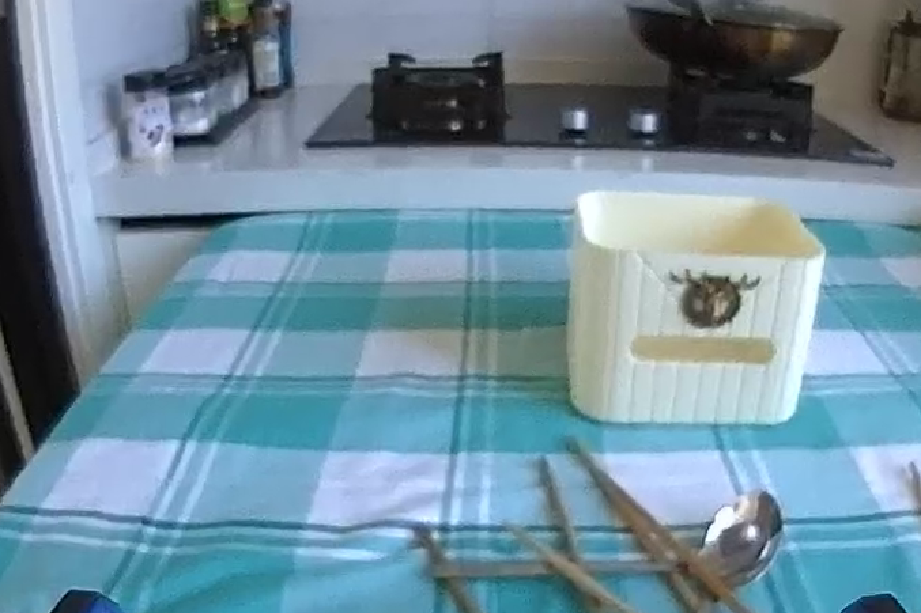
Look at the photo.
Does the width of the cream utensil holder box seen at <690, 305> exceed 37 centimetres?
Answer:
no
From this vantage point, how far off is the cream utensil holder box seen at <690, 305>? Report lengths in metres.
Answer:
0.512 metres
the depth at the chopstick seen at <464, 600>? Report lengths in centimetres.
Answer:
41.2 centimetres
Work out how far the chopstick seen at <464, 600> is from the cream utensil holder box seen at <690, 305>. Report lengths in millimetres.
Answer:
231 millimetres
